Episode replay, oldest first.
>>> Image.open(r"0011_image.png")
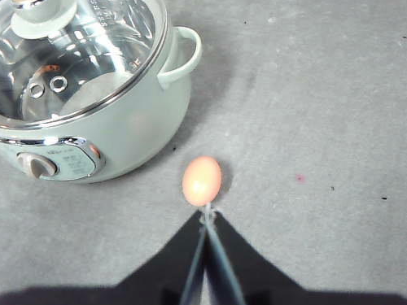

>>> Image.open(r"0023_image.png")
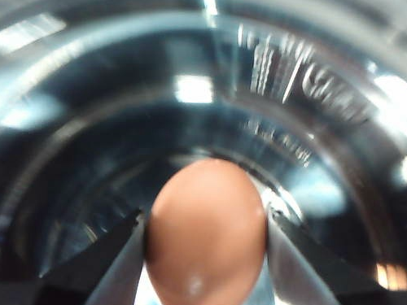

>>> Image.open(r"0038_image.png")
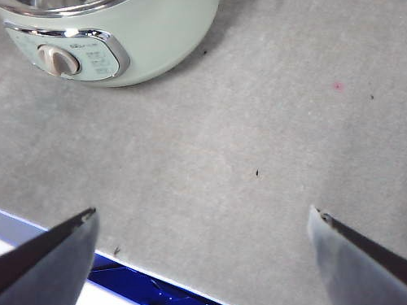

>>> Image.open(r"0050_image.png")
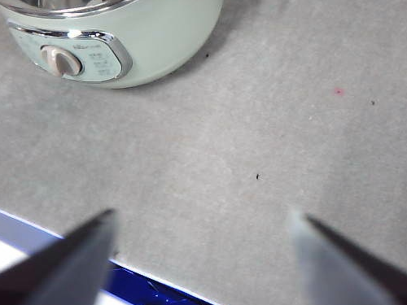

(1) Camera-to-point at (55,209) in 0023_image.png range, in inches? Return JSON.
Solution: {"estimate_in": 7.2}
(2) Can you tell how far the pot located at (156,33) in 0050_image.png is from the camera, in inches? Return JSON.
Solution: {"estimate_in": 14.0}
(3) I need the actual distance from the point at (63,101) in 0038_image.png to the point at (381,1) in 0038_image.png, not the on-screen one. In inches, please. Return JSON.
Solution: {"estimate_in": 15.5}
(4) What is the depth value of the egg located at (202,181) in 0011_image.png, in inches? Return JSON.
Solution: {"estimate_in": 15.6}
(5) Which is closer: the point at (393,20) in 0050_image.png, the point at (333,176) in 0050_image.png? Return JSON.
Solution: {"estimate": "point at (333,176) in 0050_image.png"}
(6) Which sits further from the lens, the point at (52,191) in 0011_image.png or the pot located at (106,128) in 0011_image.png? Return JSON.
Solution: {"estimate": "point at (52,191) in 0011_image.png"}
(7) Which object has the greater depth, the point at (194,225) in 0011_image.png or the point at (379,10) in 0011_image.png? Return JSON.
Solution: {"estimate": "point at (379,10) in 0011_image.png"}
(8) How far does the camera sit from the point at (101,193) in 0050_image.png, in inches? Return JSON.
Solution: {"estimate_in": 15.5}
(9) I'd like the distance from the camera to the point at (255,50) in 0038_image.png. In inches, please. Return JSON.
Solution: {"estimate_in": 17.0}
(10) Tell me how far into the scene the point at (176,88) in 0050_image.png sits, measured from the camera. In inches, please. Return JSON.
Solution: {"estimate_in": 16.9}
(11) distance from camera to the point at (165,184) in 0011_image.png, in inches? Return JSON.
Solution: {"estimate_in": 17.4}
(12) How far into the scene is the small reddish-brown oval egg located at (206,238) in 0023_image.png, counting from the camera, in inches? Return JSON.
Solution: {"estimate_in": 4.5}
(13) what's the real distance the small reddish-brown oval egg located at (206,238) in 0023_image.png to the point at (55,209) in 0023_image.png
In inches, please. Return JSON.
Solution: {"estimate_in": 3.9}
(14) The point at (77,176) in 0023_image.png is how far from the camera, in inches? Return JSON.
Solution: {"estimate_in": 7.3}
